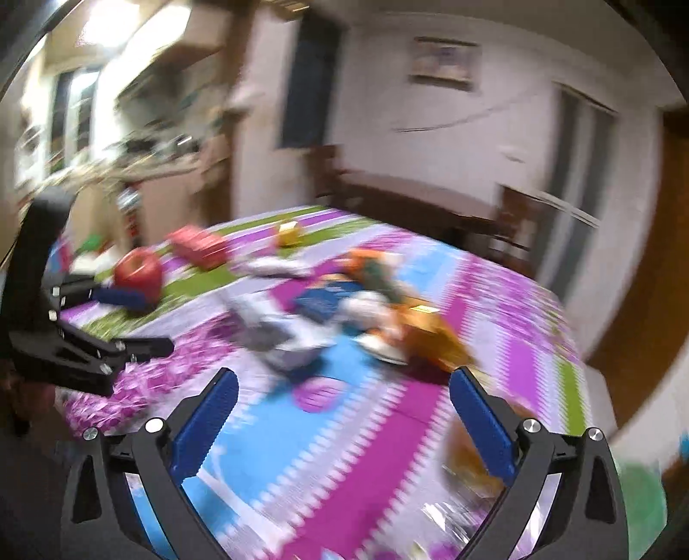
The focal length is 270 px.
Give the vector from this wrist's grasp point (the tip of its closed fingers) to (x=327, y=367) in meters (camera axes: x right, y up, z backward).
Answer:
(-0.018, -0.033, -0.110)

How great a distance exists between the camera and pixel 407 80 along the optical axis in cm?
177.1

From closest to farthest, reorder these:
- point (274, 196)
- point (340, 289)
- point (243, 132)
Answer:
point (340, 289)
point (243, 132)
point (274, 196)

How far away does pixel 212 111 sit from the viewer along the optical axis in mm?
1172

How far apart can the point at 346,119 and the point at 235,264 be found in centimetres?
242.0

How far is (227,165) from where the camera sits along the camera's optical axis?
1366 millimetres

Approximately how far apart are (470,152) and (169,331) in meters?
2.38

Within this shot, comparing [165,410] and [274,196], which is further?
[274,196]

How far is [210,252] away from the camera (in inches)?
14.03

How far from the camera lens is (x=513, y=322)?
359 mm

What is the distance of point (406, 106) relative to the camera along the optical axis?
1907 mm

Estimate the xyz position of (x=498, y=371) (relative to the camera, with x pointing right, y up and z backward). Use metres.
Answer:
(0.175, -0.090, -0.257)

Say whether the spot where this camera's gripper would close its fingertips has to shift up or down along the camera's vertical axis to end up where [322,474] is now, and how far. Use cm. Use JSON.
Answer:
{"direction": "down", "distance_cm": 8.6}

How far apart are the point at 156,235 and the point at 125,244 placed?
0.22 meters

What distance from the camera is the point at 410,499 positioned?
0.441 ft

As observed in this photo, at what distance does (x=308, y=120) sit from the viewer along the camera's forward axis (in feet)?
6.14

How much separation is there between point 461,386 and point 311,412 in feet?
0.45

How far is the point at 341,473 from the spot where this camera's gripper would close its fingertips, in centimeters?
8.9

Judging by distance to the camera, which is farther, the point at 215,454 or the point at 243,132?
the point at 243,132

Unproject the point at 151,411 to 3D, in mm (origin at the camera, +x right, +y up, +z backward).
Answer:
(-156, -96, -155)

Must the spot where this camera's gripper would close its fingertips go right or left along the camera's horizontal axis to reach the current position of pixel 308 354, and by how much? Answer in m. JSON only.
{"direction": "left", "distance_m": 0.032}

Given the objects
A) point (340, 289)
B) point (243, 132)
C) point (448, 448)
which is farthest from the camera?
point (243, 132)

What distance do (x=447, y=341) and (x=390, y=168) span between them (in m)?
2.36

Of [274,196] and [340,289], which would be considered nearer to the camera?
[340,289]

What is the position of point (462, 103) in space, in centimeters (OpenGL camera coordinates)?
(99.9, 161.0, -166.9)

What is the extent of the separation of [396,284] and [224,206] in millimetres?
1551

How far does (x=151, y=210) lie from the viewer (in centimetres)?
125.1
